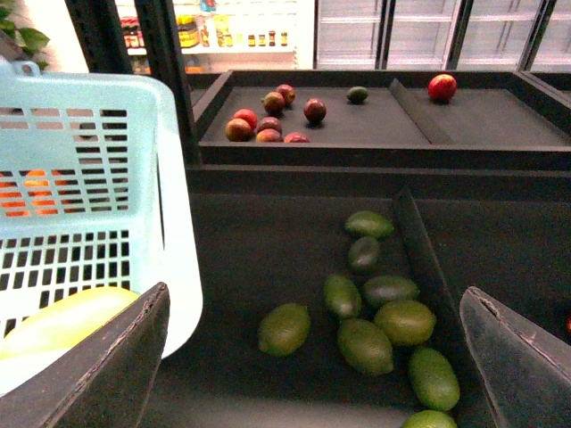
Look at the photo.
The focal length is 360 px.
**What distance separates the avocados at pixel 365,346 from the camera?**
approximately 0.475 m

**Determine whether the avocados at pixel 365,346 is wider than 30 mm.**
yes

